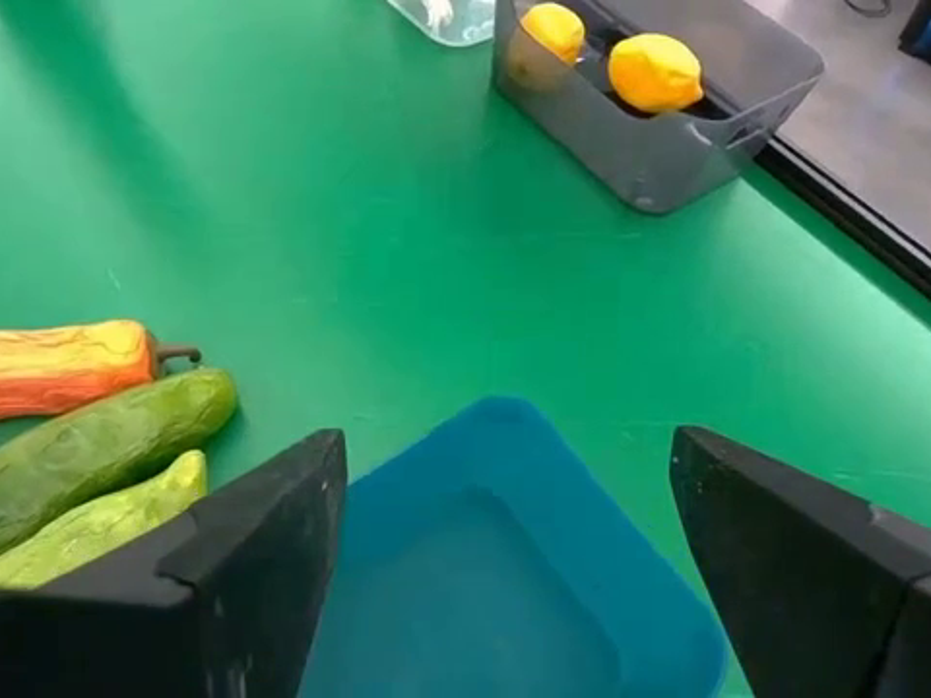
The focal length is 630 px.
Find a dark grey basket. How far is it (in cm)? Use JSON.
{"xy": [675, 117], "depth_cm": 36.8}
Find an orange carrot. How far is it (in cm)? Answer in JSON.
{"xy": [16, 369], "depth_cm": 27.9}
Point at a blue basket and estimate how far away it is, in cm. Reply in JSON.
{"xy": [501, 563], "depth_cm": 28.5}
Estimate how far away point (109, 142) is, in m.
0.40
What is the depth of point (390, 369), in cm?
33.9
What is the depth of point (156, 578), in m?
0.06
